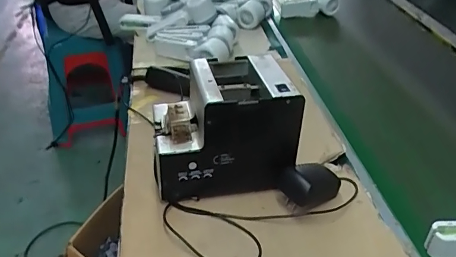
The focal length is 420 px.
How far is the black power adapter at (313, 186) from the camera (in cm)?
54.8
